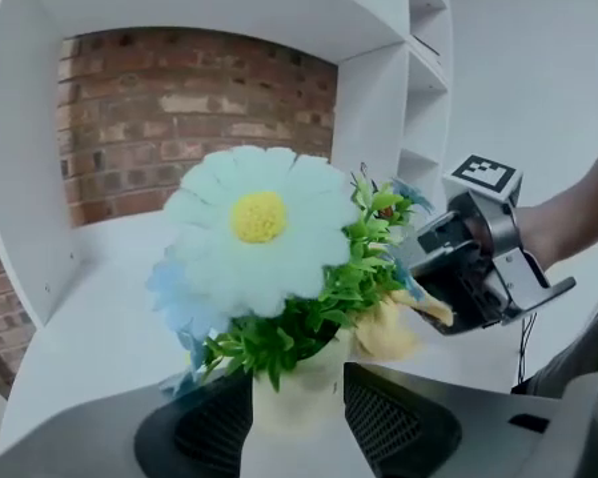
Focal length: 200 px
Tell me the distance from the camera to pixel (137, 357).
[1] 85 millimeters [2] 158 millimeters
Answer: [2] 158 millimeters
Does pixel (116, 211) fall at a range of less than 200 millimeters from the camera?
[1] Yes [2] No
Answer: [2] No
Please report the distance between the lens and pixel (484, 300).
[1] 293 millimeters [2] 140 millimeters
Answer: [2] 140 millimeters
what's the real distance pixel (204, 116) to pixel (153, 120)
[1] 45 millimeters [2] 126 millimeters [3] 75 millimeters
Answer: [2] 126 millimeters
Is the separation between pixel (486, 288) and the camera under 81 millimeters?
[1] Yes [2] No
Answer: [2] No
